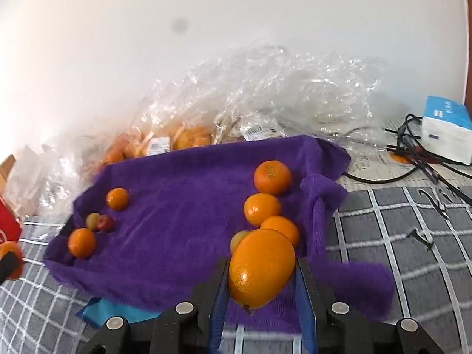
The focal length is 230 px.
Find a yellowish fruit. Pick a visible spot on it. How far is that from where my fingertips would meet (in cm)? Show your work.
Where the fingertips would meet: pixel (264, 269), depth ≈ 12.9 cm
Yellowish fruit: pixel (262, 262), depth ≈ 10.1 cm
Ahead = object depth - fingertip depth = 10.1 - 12.9 = -2.8 cm
Right of the fingertips ≈ -0.1 cm
Down from the fingertips ≈ -1.1 cm
Straight-line distance = sqrt(ahead^2 + right^2 + down^2) = sqrt((-2.8)^2 + (-0.1)^2 + (-1.1)^2) = 3.0 cm
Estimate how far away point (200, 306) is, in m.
0.08
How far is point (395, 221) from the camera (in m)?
0.20
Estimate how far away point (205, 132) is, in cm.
36.3
